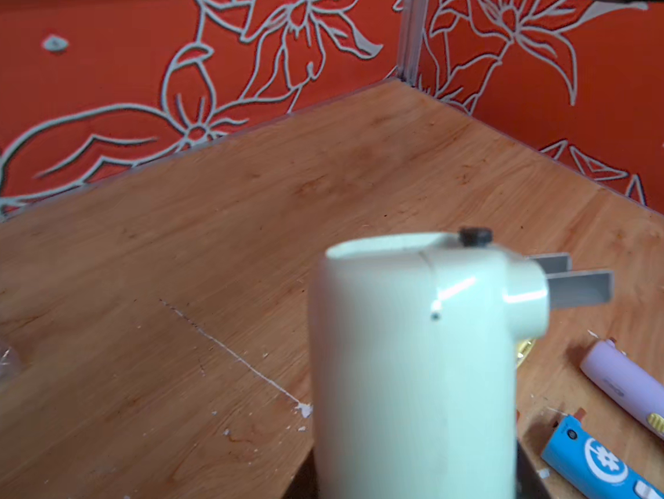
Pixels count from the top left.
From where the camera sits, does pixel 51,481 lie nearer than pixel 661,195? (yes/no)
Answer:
Yes
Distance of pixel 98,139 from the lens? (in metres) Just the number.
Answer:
0.505
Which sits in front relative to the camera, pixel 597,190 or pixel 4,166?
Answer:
pixel 4,166
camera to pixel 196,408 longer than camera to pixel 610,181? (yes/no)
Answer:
No
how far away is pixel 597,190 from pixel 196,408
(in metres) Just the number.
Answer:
0.606
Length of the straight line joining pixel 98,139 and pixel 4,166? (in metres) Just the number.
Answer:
0.082
